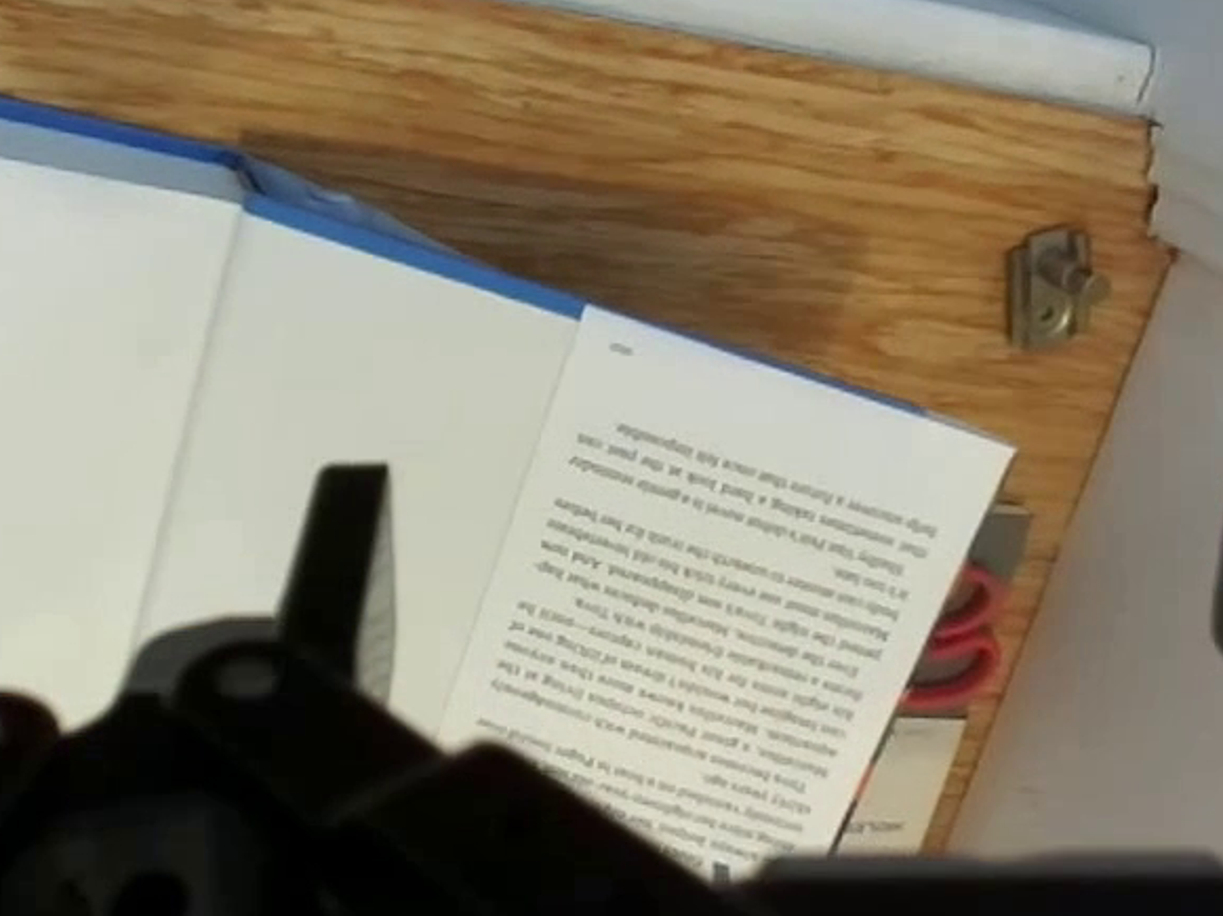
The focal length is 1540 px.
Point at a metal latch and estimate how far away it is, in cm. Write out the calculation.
Pixel: (1055, 279)
Edges: (1058, 228), (1058, 342)
Apparent size = 342 - 228 = 114 px
True size ≈ 3.4 cm
Distance = focal length × true size / apparent size = 1540 × 3.4 / 114 = 45.9 cm
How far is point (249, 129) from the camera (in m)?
0.351
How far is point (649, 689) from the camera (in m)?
0.347
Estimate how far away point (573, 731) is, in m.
0.352
